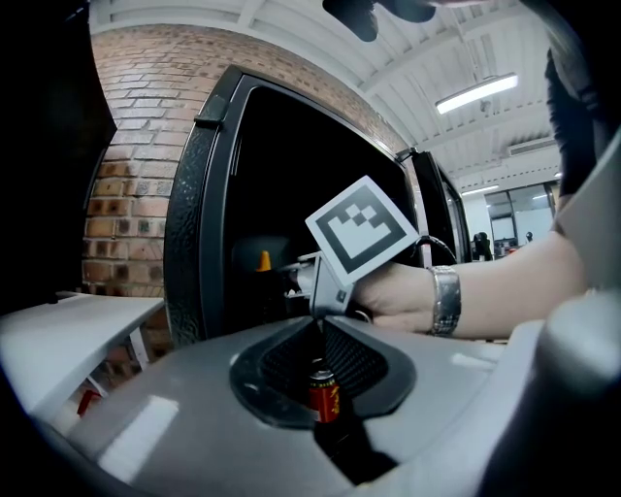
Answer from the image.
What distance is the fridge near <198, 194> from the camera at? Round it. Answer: 0.07 metres
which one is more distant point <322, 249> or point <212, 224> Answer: point <322, 249>
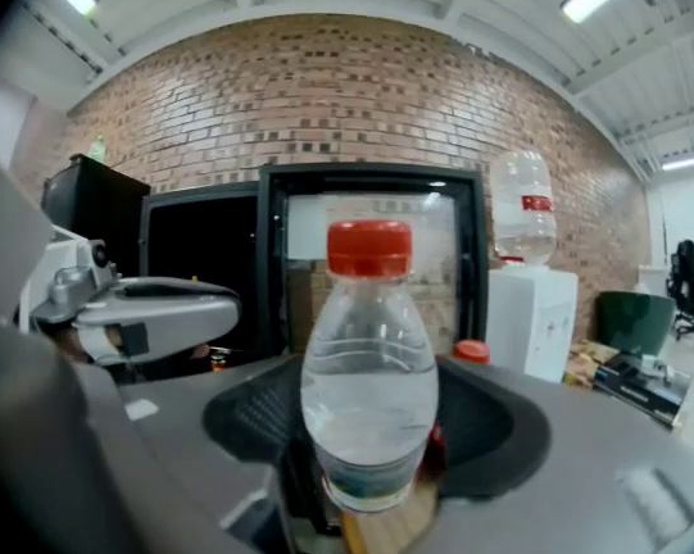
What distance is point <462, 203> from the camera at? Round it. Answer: 0.28 metres
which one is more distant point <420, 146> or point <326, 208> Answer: point <420, 146>
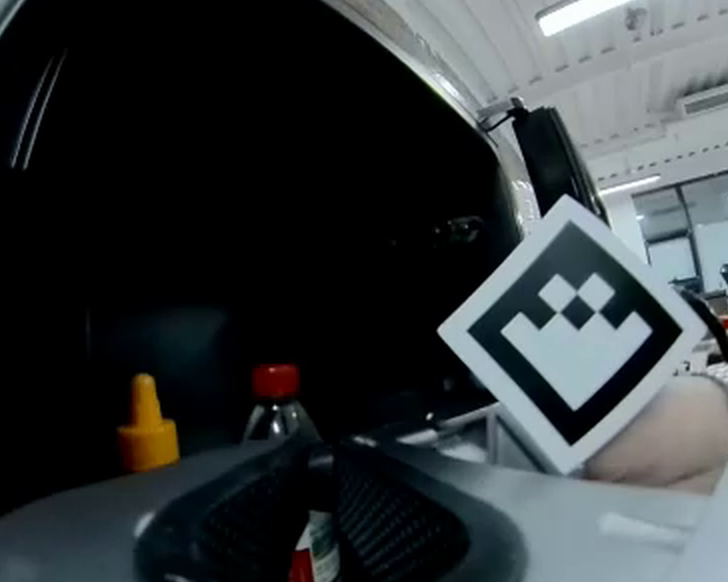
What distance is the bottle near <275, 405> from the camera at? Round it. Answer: 0.18 metres
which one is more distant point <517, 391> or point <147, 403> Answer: point <147, 403>
